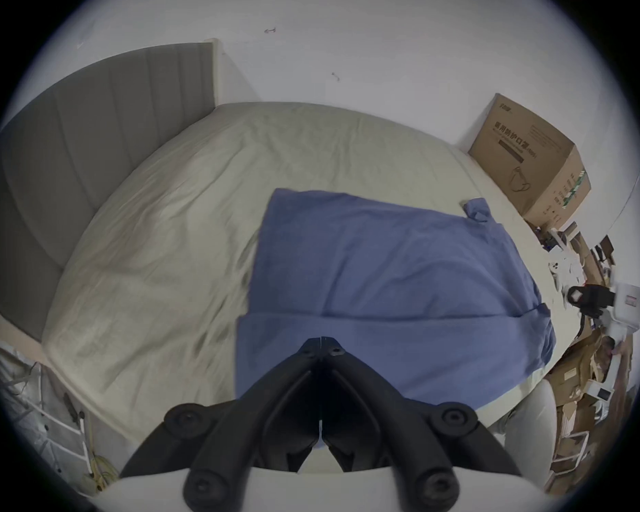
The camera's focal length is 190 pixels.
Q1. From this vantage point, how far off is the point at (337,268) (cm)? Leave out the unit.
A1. 24.2

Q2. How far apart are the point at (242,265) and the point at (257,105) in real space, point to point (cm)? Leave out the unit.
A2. 83.0

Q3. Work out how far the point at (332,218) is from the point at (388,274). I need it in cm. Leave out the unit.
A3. 11.8

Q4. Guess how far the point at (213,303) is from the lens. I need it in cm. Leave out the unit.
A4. 19.0

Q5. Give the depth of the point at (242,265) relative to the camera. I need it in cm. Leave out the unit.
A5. 22.4

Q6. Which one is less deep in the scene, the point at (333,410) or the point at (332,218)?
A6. point at (333,410)

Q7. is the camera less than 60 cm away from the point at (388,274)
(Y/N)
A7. Y

